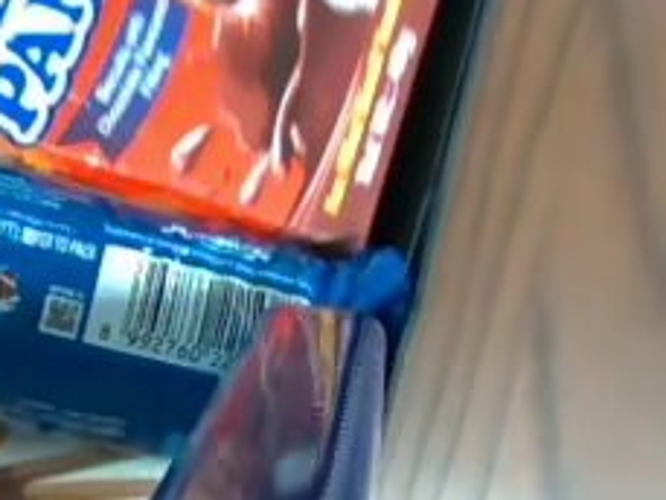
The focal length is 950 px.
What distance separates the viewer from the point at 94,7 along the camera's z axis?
0.17 m

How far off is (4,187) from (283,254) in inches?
1.94

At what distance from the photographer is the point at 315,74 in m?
0.18

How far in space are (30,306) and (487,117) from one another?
0.17m

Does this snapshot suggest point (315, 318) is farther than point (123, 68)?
No

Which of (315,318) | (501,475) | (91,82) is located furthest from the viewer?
(501,475)

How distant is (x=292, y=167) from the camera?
0.18 meters

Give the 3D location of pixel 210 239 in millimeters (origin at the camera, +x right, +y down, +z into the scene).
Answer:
(-21, -2, 161)

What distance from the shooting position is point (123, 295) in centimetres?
14.9

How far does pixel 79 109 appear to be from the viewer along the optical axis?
0.16 m

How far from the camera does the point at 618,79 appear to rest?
11.95 inches

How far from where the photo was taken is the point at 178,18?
17.3cm

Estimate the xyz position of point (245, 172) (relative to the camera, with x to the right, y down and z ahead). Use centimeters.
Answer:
(-1.6, -1.4, 17.4)

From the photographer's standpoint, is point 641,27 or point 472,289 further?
point 641,27

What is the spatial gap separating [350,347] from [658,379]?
0.611ft

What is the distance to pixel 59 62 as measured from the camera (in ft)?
0.54

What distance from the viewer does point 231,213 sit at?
0.565 ft

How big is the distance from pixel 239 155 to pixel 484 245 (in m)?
0.12

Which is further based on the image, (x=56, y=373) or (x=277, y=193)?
(x=277, y=193)

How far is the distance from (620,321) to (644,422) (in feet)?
0.10

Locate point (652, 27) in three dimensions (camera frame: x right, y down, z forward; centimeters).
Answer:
(9.7, -6.8, 31.1)

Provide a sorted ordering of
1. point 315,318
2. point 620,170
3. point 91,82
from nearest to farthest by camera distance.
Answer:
point 315,318 → point 91,82 → point 620,170

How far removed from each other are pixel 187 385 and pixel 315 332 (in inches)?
1.06
